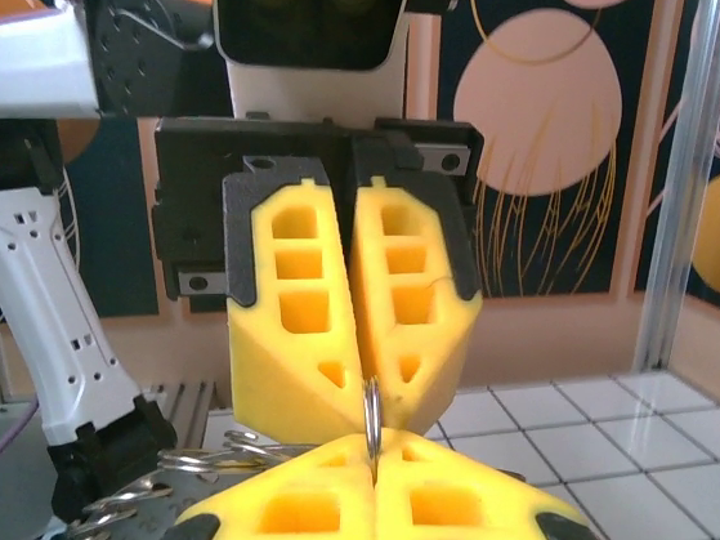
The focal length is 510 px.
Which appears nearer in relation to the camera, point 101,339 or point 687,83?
point 101,339

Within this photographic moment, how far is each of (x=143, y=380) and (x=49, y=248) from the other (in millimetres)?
401

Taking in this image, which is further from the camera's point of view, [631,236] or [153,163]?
[631,236]

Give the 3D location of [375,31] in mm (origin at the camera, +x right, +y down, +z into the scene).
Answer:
(4, -61, 129)

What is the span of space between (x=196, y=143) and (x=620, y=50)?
2.504 feet

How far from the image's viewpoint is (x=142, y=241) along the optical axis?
2.253ft

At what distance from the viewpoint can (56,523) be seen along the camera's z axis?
49.7cm

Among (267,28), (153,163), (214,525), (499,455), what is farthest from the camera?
(153,163)

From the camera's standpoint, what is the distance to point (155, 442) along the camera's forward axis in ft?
1.374

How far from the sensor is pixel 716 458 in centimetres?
59.3

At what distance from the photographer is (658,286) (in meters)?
0.820

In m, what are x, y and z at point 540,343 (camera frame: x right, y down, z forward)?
(0.295, 0.120, 0.830)

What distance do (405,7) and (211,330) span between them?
2.203ft

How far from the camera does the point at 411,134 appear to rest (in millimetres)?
164

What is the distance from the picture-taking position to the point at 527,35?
68.8 centimetres

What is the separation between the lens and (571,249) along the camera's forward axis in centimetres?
79.3

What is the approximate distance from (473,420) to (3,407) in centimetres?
63.2

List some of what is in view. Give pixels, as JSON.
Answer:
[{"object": "keyring", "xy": [144, 486]}]
